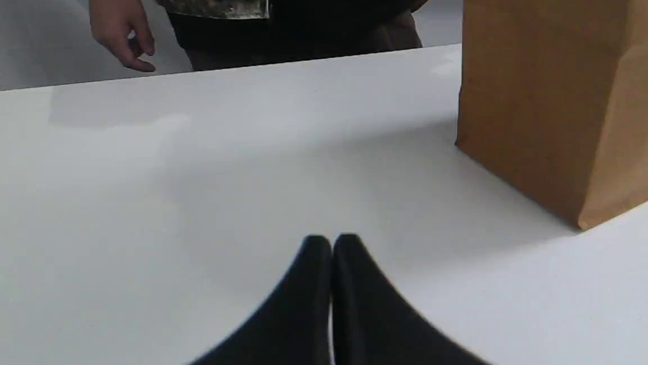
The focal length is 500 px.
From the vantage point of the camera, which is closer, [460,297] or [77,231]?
[460,297]

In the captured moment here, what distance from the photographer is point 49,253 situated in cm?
39.5

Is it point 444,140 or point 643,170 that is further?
point 444,140

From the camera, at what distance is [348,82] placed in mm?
601

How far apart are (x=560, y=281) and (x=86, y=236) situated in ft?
1.146

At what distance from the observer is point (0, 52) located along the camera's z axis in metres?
0.886

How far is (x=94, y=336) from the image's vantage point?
329 millimetres

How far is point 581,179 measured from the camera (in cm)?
34.9

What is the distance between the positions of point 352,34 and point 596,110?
477 mm

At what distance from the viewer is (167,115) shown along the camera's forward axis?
56.5cm

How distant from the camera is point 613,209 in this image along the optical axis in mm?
372

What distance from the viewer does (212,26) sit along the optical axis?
72.8 cm

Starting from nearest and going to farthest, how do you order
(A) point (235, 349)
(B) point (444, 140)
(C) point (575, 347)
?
(A) point (235, 349), (C) point (575, 347), (B) point (444, 140)

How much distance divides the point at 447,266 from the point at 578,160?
0.114 m

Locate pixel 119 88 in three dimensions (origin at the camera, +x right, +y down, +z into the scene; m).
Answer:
(-0.256, -0.119, 0.635)

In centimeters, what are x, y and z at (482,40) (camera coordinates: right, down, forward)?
(12.4, -11.2, 39.2)

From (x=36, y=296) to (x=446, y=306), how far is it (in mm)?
278

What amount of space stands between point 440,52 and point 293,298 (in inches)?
24.23

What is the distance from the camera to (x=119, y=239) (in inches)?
15.85

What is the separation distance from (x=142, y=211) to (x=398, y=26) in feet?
1.679

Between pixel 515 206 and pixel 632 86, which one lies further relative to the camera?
pixel 515 206

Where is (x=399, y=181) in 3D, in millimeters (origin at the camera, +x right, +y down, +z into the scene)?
(65, -1, 434)

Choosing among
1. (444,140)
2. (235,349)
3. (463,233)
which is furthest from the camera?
(444,140)
